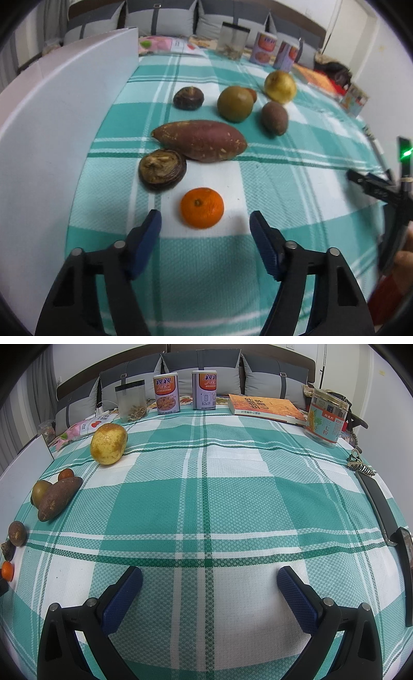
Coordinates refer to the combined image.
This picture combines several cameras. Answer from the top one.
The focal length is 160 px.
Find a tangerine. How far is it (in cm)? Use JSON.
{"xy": [202, 208], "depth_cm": 11.0}
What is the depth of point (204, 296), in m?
0.092
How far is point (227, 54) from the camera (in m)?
0.376
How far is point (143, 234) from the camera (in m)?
0.081
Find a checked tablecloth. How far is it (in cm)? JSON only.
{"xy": [207, 271], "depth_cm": 10.4}
